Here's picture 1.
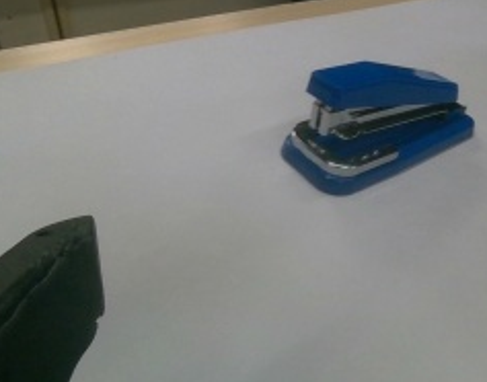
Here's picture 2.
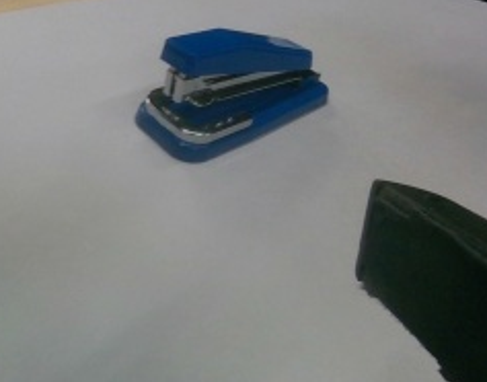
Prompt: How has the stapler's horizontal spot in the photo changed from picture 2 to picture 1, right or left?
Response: right

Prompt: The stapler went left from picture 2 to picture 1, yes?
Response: no

